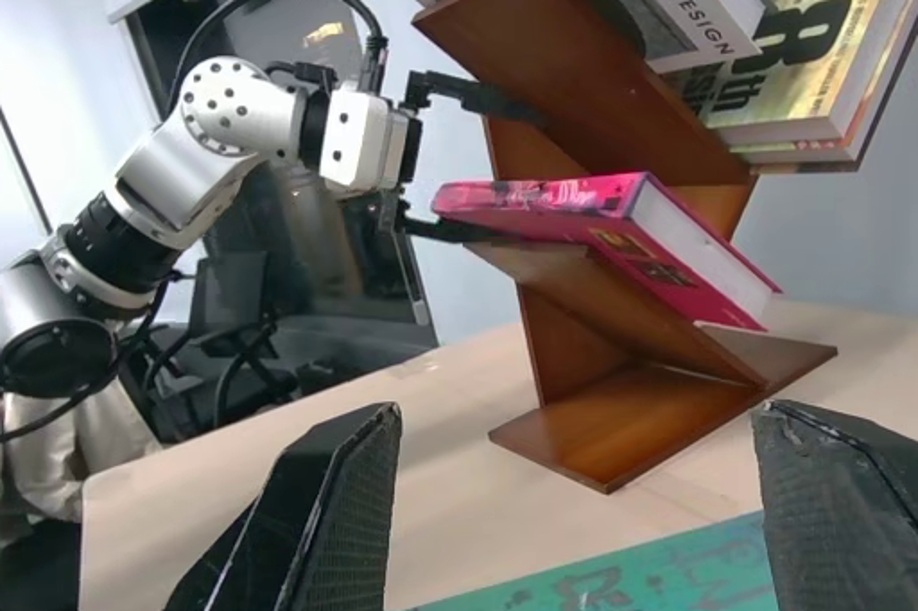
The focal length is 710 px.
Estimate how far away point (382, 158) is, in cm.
38.5
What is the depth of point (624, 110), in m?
0.516
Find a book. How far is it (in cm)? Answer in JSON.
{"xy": [621, 215], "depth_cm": 38.9}
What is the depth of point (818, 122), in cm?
45.1
